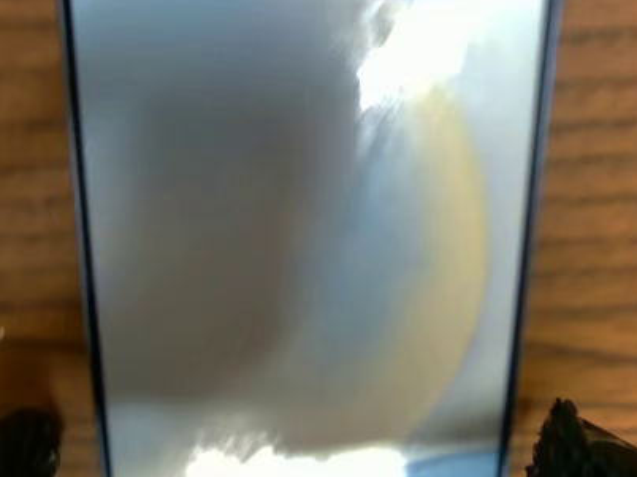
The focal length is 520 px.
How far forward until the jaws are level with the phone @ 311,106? Still 1.9 centimetres.
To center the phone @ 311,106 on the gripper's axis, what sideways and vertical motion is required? Shift 0.2 centimetres to the right and 5.7 centimetres up.
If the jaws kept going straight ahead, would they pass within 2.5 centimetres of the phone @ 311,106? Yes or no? No
